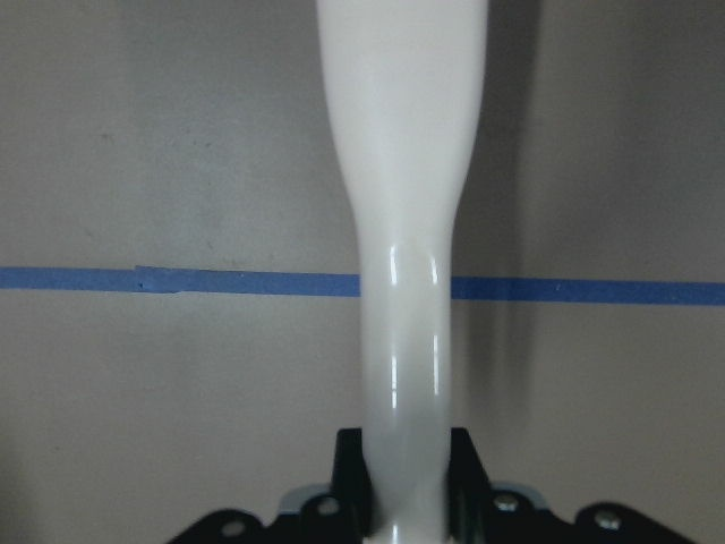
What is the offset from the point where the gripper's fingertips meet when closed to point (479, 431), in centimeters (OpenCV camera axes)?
(3.8, 1.2, 7.2)

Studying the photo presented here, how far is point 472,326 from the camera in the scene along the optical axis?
21.5cm

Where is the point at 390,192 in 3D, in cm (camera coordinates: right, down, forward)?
(0.5, -1.9, 12.8)

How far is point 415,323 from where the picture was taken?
0.421 ft

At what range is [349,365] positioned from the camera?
223 mm

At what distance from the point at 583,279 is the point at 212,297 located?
15.0 cm

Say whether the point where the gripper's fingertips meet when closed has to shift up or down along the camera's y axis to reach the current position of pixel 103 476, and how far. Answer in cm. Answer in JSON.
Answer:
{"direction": "down", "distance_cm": 3.8}

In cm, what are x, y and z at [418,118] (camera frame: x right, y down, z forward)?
(1.2, -3.5, 12.4)

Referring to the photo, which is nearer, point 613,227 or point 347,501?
point 347,501

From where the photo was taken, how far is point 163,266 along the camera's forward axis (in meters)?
0.21

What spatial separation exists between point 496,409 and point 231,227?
136 millimetres

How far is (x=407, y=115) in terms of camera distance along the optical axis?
0.12m

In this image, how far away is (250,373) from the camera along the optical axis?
226mm

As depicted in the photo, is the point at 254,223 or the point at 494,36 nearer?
the point at 494,36

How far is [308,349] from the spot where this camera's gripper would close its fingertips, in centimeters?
7.6

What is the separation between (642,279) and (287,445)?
0.17m

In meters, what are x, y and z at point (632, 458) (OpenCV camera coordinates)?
(0.118, 0.085, 0.233)

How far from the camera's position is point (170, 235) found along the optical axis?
0.21m

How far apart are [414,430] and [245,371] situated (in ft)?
0.38

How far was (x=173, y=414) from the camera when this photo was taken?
0.23m

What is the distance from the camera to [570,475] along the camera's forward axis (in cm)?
23.7

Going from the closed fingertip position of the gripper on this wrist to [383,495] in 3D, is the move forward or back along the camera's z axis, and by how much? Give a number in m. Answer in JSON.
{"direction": "back", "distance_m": 0.028}

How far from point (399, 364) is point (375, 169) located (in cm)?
4.8

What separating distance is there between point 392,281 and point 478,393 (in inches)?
4.61

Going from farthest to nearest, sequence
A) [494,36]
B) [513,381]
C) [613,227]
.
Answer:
[513,381]
[613,227]
[494,36]

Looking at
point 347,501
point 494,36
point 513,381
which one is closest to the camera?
point 347,501

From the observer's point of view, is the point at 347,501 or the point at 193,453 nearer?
the point at 347,501
